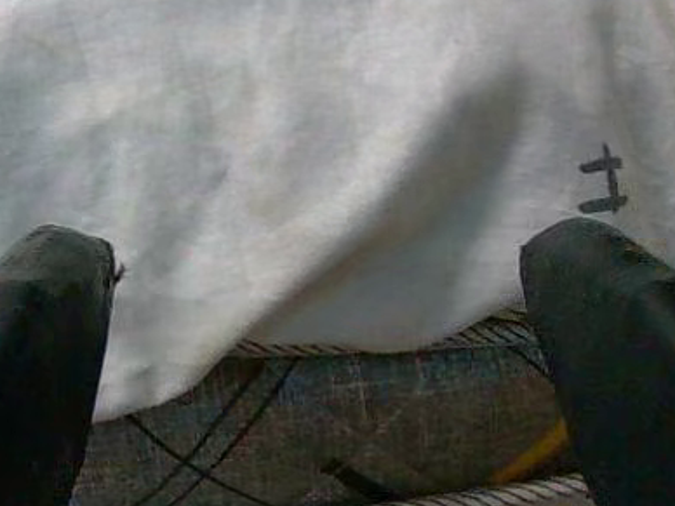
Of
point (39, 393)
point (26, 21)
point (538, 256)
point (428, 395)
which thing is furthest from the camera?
point (428, 395)

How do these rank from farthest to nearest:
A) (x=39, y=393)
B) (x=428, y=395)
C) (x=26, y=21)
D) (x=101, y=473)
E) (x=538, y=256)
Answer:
(x=428, y=395) > (x=101, y=473) > (x=26, y=21) > (x=538, y=256) > (x=39, y=393)

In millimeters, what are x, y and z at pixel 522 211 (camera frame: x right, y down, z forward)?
(50, -12, 198)

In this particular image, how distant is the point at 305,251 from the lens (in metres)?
0.182

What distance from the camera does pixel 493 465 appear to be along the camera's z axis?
10.65 inches

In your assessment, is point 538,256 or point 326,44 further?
point 326,44

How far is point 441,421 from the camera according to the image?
0.836ft

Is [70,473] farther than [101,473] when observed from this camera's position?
No

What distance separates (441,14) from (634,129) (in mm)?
65

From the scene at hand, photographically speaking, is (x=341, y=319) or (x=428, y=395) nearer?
(x=341, y=319)

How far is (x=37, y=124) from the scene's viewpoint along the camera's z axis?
0.589 feet

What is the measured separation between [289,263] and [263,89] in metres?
0.046

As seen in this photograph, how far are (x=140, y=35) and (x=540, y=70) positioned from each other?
0.353 ft

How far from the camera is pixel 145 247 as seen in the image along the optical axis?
18.5 centimetres

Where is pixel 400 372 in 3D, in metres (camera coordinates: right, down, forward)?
(0.021, 0.040, 0.246)

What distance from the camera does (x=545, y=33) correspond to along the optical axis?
0.194 m

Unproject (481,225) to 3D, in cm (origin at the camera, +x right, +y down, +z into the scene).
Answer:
(3.9, -0.8, 19.6)

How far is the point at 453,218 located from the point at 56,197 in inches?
4.16

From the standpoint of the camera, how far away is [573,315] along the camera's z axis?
0.093 metres

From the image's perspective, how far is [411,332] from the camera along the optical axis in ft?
0.682

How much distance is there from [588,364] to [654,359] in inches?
0.60

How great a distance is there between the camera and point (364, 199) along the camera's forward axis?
18.2cm

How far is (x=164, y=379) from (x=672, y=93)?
0.536 ft
